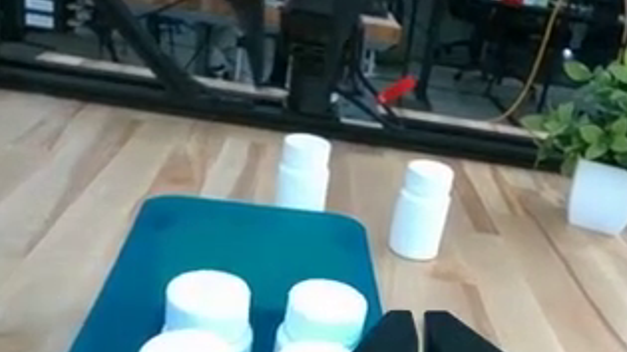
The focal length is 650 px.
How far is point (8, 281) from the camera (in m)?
0.379
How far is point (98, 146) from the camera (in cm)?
58.7
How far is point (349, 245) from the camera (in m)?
0.377
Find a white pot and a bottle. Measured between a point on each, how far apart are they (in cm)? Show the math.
White pot: at (606, 195), depth ≈ 59.1 cm
Bottle: at (420, 215), depth ≈ 48.6 cm
Offset across the image ≈ 17.9 cm
Depth offset = 59.1 − 48.6 = 10.5 cm
Straight-line distance = √(offset across the image² + depth offset²) = √(17.9² + 10.5²) = 20.8 cm
